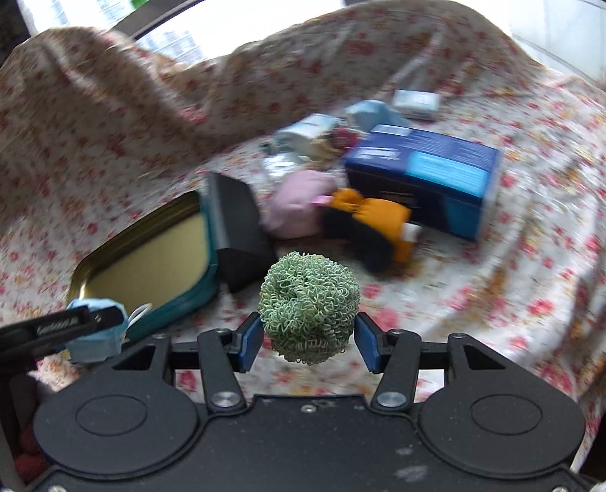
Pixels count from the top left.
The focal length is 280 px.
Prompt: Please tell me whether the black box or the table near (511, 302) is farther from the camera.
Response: black box

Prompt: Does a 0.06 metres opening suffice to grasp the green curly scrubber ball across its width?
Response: Yes.

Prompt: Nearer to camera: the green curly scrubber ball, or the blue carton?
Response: green curly scrubber ball

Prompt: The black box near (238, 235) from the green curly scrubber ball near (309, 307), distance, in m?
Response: 0.189

